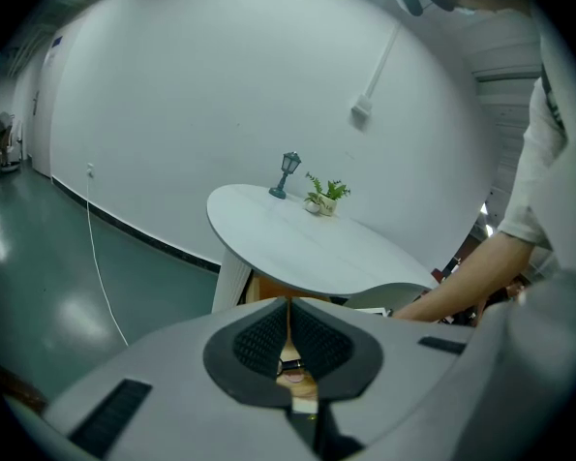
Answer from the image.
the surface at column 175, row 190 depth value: 73.8 centimeters
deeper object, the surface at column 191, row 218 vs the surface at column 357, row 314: the surface at column 191, row 218
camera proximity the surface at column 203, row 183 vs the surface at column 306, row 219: the surface at column 306, row 219
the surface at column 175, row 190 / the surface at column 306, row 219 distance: 80.3 centimeters
